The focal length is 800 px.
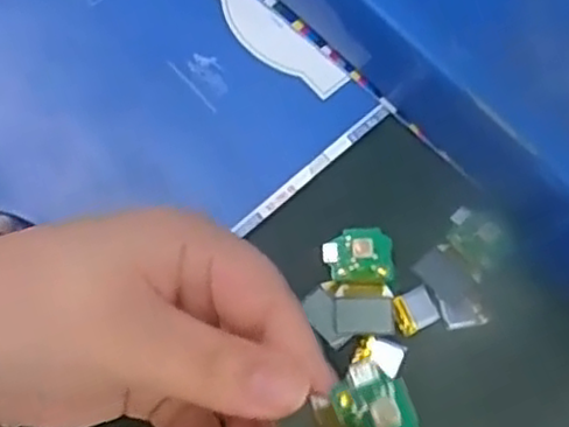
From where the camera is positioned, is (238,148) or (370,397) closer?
(370,397)

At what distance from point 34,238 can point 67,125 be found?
0.096m

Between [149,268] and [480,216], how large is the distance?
5.62 inches

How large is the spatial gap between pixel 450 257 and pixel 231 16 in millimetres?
134

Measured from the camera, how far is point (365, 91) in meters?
0.325

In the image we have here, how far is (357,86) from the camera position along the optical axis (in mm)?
326

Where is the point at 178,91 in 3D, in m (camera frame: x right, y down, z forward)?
(-0.043, -0.049, 0.324)

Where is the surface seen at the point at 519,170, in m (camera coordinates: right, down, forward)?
(0.091, -0.017, 0.315)

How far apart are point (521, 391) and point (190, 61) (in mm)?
181

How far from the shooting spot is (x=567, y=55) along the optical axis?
12.57 inches

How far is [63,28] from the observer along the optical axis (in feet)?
1.096

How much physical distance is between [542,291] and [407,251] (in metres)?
0.053

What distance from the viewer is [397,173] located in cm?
31.7

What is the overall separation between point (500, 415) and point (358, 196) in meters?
0.096

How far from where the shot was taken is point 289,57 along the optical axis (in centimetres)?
32.9

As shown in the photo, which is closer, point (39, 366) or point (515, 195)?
point (39, 366)

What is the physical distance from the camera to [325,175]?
1.037 feet

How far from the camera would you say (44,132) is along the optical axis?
1.067 feet

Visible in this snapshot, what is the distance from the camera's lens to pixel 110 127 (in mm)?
324

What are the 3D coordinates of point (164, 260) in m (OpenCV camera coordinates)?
(-0.035, 0.014, 0.232)

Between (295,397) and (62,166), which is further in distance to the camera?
(62,166)
